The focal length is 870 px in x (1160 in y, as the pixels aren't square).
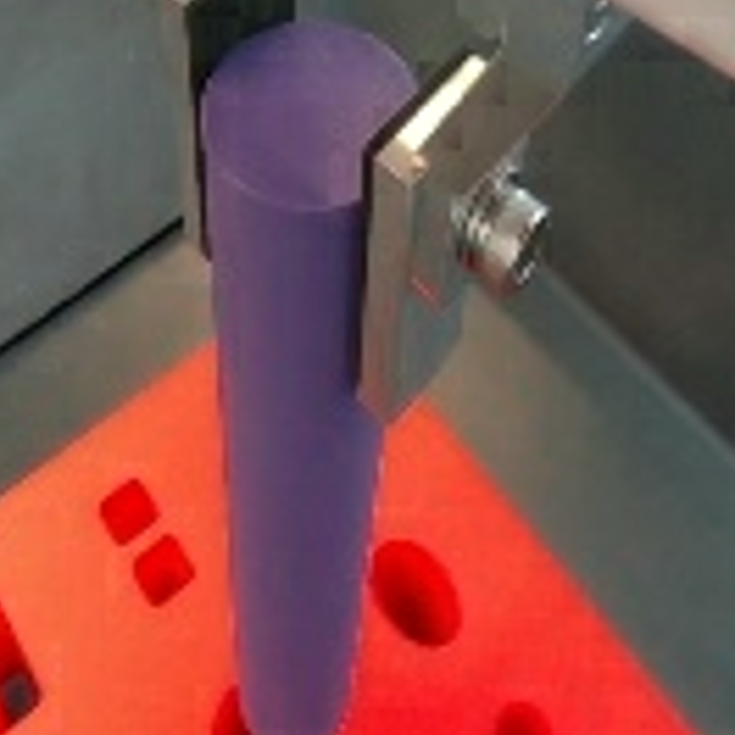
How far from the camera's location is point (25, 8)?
421 millimetres

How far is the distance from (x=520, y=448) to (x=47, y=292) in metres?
0.24

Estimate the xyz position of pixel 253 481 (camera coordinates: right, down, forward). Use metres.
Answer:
(-0.021, 0.016, 0.159)

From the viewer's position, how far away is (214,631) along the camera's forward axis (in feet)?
0.98

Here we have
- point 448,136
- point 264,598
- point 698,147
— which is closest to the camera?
point 448,136

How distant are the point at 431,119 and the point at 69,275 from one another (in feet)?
1.15

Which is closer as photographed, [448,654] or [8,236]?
[448,654]

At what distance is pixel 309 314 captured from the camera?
13.1 centimetres

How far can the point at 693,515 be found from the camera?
40.3 cm

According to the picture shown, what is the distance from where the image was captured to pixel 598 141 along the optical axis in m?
0.43

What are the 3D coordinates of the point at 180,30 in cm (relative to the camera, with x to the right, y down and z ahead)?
(-2.7, -3.7, 12.7)

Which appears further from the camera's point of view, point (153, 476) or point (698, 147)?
point (698, 147)

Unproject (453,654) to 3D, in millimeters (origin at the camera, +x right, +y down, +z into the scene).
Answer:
(30, 75, 304)

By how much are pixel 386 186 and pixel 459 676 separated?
21.3 cm

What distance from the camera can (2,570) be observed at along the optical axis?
0.995 feet

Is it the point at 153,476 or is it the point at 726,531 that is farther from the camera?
the point at 726,531

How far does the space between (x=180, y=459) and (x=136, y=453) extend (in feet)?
0.06

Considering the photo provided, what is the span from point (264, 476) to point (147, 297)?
297mm

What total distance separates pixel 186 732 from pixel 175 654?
0.02 m

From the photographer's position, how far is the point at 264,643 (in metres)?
0.20

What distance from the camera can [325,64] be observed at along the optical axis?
5.29 inches

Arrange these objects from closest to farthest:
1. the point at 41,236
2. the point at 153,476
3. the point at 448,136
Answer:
the point at 448,136 < the point at 153,476 < the point at 41,236

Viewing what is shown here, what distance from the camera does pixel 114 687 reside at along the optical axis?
28.6 cm
